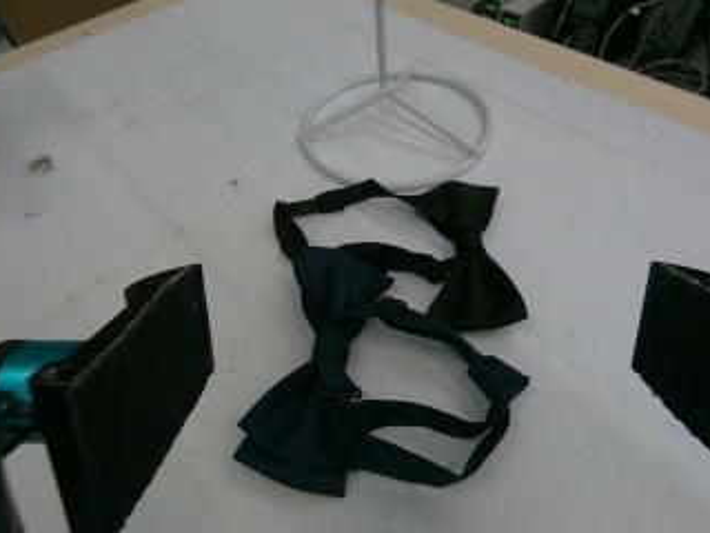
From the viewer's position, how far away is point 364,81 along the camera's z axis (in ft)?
1.268

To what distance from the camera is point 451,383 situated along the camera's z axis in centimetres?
22.3

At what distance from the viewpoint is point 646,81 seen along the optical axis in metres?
0.385

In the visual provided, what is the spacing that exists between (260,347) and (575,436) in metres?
0.151

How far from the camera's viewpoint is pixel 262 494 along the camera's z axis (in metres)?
0.201

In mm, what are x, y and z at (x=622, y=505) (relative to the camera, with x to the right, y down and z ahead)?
(104, 93, 183)

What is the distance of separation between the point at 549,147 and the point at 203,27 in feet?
1.182

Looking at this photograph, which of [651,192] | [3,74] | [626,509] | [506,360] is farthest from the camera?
[3,74]

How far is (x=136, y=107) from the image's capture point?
39.8cm

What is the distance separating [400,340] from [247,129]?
0.700ft

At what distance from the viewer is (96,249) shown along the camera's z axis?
30.0 centimetres

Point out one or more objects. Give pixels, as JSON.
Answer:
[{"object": "navy bow tie", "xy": [329, 378]}, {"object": "black bow tie", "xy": [471, 260]}]

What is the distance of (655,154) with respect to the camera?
0.303 metres

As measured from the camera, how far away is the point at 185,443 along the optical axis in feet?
0.712

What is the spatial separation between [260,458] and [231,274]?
4.40 inches

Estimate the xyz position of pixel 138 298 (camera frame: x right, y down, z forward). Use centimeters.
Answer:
(-3.5, 0.5, 7.9)

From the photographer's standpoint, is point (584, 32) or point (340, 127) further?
point (584, 32)

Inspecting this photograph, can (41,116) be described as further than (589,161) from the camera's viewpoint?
Yes
